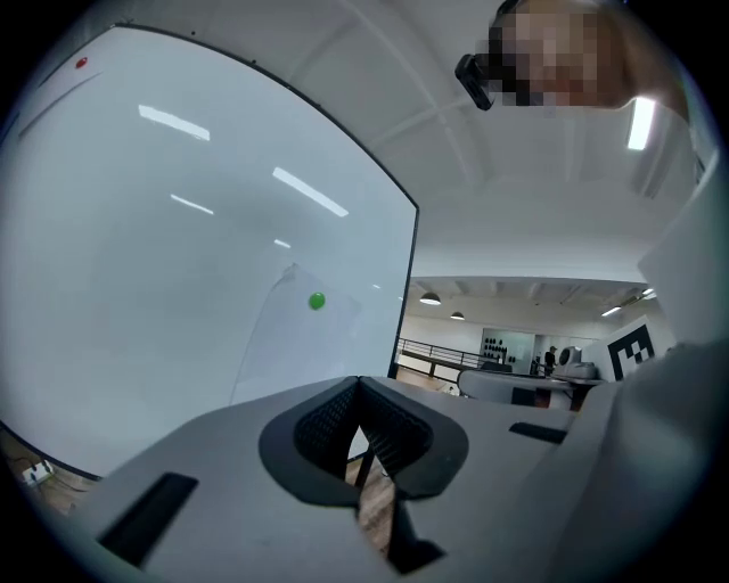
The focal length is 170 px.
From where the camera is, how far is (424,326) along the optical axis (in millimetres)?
6553

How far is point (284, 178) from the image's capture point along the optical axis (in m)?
0.252

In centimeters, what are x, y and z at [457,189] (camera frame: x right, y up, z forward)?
(158.0, 173.4, 245.5)

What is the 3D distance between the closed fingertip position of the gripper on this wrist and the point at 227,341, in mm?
226

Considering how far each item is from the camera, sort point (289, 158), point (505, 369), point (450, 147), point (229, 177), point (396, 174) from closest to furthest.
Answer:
point (229, 177) < point (289, 158) < point (505, 369) < point (450, 147) < point (396, 174)

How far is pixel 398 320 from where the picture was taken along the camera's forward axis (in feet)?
1.636

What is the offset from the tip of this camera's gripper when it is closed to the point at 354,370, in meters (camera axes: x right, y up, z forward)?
(-0.030, -0.132, 0.270)

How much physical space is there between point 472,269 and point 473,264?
0.069 meters

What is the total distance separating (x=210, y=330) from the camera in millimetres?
188

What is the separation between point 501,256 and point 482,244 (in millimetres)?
343

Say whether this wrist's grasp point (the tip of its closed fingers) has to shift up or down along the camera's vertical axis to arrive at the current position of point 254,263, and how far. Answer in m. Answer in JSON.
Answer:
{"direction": "up", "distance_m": 0.096}

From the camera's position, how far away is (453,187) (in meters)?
2.382

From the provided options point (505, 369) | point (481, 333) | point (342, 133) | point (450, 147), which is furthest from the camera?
point (481, 333)

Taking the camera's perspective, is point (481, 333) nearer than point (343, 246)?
No

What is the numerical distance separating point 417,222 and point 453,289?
594.3 cm

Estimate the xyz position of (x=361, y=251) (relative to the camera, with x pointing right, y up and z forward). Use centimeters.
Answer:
(-0.6, 9.3, 38.7)

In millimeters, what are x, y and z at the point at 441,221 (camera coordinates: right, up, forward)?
(1344, 1224, 2724)

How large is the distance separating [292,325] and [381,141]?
270.3 centimetres

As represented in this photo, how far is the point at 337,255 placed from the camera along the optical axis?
0.341 metres

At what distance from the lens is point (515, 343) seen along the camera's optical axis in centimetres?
563.9

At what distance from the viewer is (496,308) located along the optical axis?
17.012ft

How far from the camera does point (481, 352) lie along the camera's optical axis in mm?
5870

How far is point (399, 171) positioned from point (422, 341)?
590.4 cm

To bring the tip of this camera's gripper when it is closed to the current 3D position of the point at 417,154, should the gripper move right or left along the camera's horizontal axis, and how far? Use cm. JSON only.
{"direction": "right", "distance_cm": 74.7}

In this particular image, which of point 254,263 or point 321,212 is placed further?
point 321,212

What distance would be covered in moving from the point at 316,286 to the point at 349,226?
15.3 cm

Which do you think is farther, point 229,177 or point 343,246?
point 343,246
